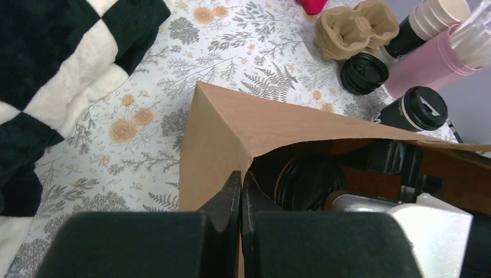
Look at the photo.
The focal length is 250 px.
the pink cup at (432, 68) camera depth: 508 mm
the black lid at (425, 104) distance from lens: 462 mm
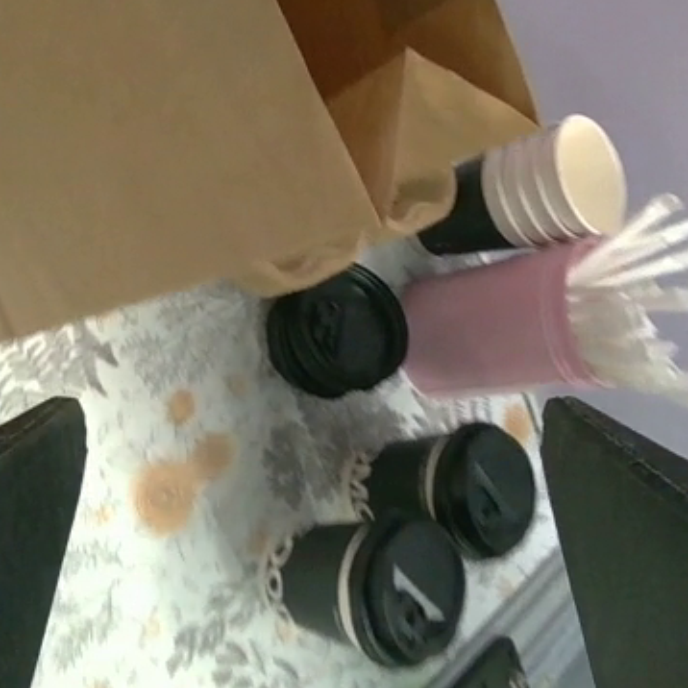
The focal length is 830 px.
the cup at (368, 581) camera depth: 456 mm
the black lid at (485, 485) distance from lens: 527 mm
